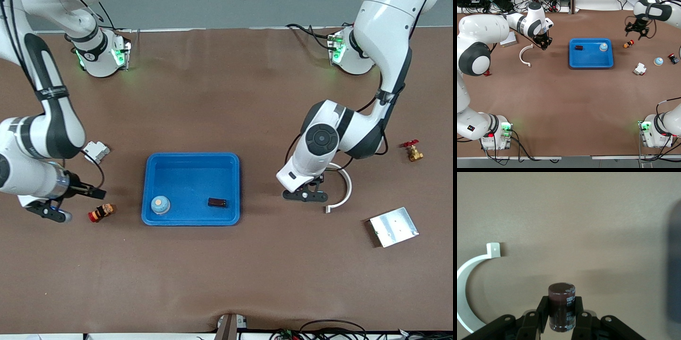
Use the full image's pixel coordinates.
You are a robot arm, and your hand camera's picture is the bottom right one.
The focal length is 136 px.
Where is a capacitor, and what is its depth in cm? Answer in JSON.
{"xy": [561, 306], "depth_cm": 13.8}
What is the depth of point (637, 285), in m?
0.24
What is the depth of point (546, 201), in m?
0.22
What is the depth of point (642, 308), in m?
0.25
